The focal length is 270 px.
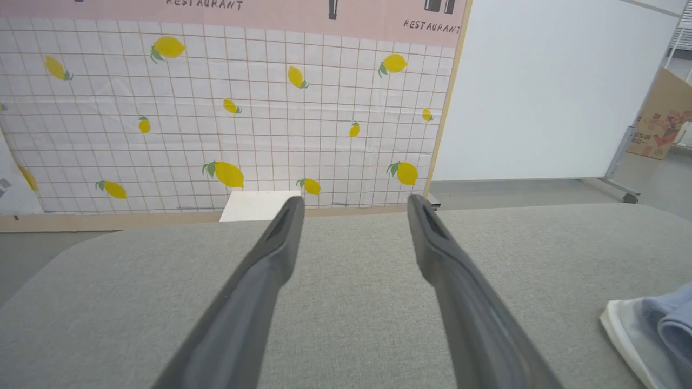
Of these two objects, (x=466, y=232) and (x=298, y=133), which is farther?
(x=298, y=133)

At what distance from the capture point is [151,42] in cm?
60.2

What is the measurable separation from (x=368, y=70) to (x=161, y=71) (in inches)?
20.36

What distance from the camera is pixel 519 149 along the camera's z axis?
44.07 inches

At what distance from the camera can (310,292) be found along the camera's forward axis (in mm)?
254

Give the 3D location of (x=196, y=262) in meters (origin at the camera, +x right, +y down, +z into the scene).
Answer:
(-0.158, 0.083, 0.282)

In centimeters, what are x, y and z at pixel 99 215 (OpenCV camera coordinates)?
(-72.9, 9.1, 76.8)

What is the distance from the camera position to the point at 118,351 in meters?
0.19

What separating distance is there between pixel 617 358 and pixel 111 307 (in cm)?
44.0

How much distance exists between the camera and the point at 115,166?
0.72m

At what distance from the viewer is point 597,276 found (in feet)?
0.97

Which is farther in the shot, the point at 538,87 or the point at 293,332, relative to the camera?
the point at 538,87

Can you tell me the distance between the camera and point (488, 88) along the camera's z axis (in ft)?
3.18

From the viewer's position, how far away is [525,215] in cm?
42.2

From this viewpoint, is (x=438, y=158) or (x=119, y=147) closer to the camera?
(x=119, y=147)

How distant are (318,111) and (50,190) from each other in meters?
0.79

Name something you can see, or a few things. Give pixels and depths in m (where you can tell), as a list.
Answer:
- cardboard carton [661, 122]
- garment [652, 334]
- lemon-patterned wall panel [216, 107]: 0.694 m
- white board [540, 92]: 1.013 m

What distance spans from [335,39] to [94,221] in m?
0.88
